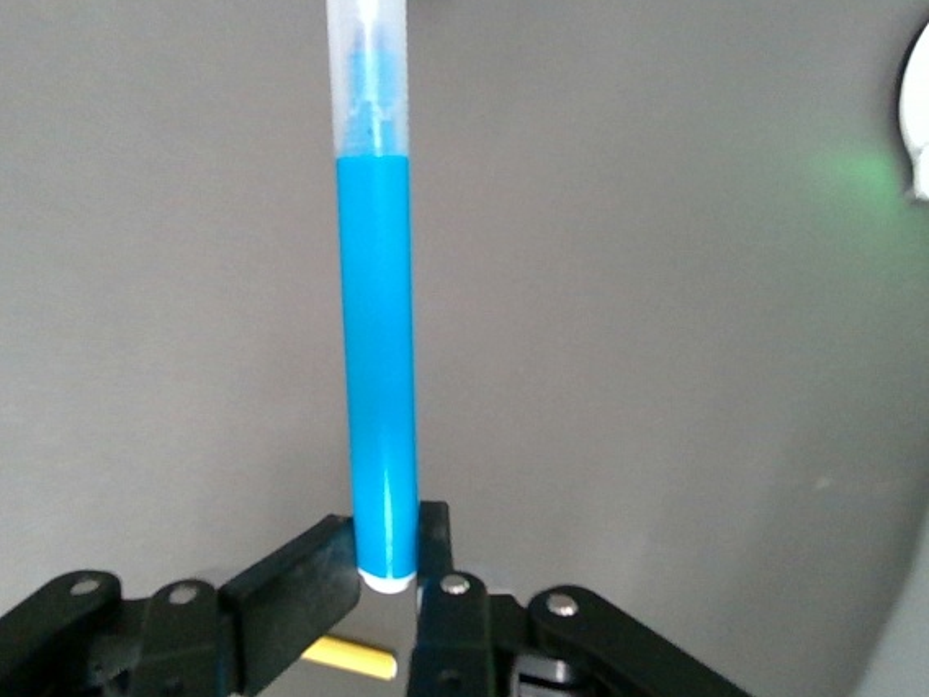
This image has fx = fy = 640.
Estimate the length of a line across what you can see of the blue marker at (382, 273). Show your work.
Actual span ≈ 1.4 cm
Edge pixels: (342, 276), (409, 272)
Span in pixels = √((409 − 342)² + (276 − 272)²) = 67 px
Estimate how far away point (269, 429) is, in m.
0.42
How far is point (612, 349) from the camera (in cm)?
48.8
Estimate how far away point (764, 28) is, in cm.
45.6
